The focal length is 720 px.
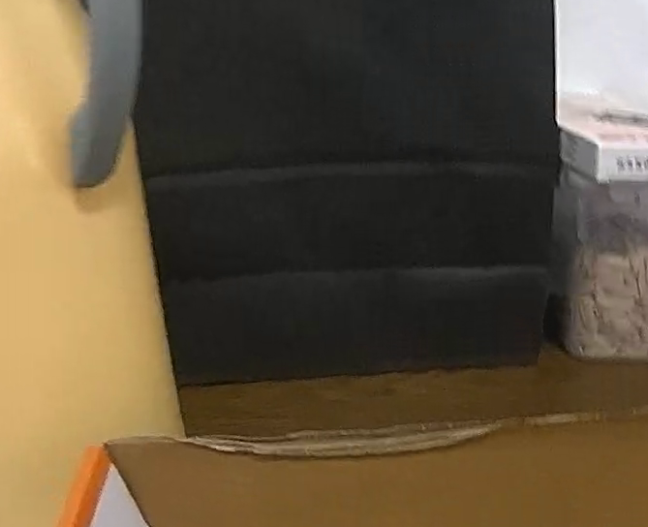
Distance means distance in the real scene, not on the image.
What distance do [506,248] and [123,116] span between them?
25.0 cm

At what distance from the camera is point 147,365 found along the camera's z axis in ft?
1.027

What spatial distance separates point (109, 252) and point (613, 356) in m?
0.318

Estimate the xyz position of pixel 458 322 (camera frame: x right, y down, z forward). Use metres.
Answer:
(0.081, 0.034, 0.430)

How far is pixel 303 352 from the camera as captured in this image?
43.2 centimetres

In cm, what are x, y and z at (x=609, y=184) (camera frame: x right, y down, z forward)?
(16.0, -4.9, 38.6)

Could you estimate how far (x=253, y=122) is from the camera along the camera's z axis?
1.296 feet

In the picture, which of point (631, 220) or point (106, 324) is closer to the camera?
point (106, 324)

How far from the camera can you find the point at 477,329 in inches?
16.98

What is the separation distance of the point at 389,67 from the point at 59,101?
193mm

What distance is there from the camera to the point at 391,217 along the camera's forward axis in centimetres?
41.2

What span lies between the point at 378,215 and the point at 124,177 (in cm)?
16.6

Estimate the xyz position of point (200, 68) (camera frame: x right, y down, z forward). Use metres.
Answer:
(-0.065, -0.108, 0.384)

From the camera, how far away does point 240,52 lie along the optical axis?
383 mm

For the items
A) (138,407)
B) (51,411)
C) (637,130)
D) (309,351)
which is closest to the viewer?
(51,411)

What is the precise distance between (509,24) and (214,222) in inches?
7.84

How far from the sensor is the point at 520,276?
42.2 cm

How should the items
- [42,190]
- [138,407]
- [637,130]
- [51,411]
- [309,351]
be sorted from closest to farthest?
[42,190]
[51,411]
[138,407]
[637,130]
[309,351]

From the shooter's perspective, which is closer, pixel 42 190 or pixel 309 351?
pixel 42 190

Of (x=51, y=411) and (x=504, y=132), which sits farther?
(x=504, y=132)

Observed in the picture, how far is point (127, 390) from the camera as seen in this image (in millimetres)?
299

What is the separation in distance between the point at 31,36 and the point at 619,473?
0.931ft

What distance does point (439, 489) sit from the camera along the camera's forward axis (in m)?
0.265
